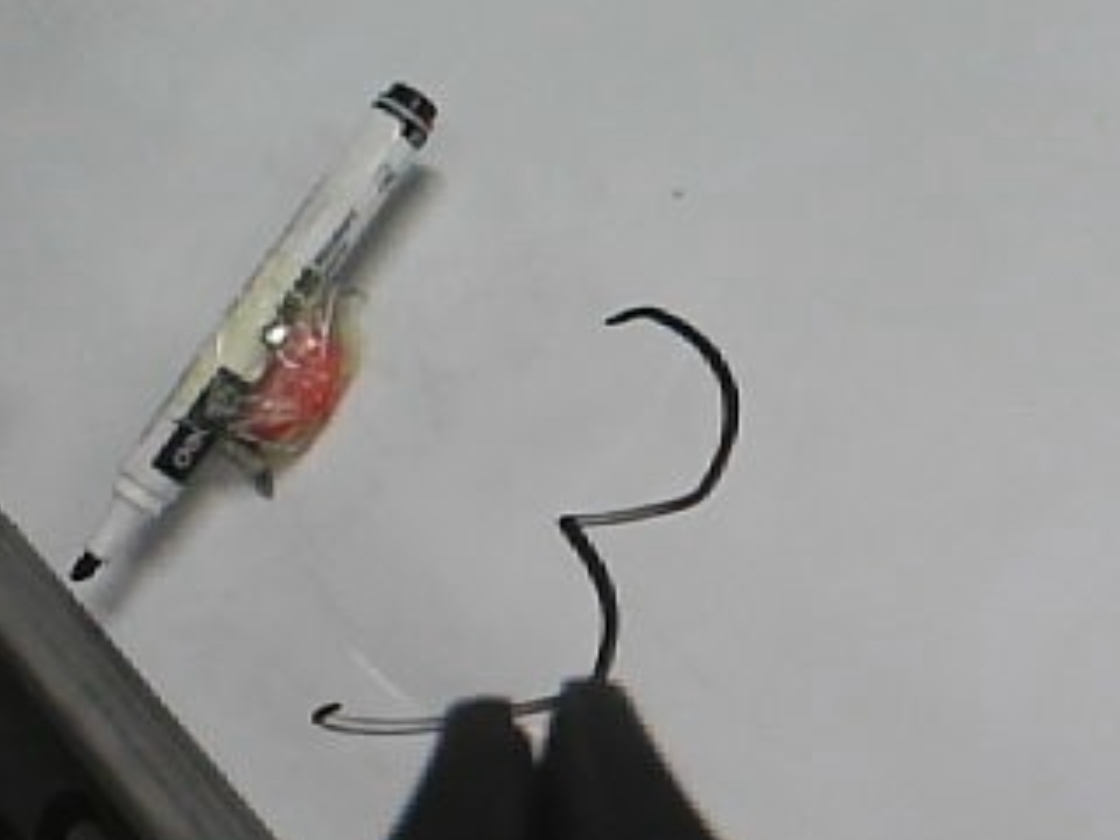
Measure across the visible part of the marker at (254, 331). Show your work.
Physical size ≈ 13.9 cm
Opposite edges: (79, 584), (418, 95)
Apparent size = √((418 - 79)² + (584 - 95)²) = 595 px
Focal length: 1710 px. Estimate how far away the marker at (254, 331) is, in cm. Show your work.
Depth = focal length · physical size / apparent size = 1710 · 13.9 / 595 = 39.9 cm
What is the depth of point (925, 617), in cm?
31.8
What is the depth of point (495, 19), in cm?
44.5
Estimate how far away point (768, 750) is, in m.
0.320
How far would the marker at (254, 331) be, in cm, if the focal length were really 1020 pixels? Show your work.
Depth = focal length · physical size / apparent size = 1020 · 13.9 / 595 = 23.8 cm
